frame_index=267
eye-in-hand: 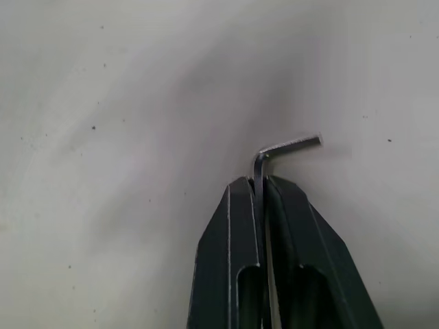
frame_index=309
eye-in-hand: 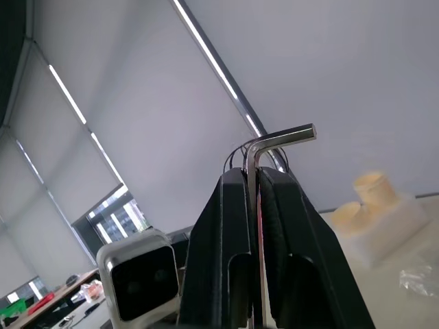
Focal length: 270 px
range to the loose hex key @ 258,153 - 4 in
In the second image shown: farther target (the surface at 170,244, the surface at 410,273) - The surface at 410,273
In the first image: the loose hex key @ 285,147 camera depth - 4 in
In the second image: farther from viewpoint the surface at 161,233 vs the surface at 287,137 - The surface at 161,233
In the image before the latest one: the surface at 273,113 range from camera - 4 in
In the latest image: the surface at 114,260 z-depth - 6 in
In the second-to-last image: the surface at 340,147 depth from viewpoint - 4 in
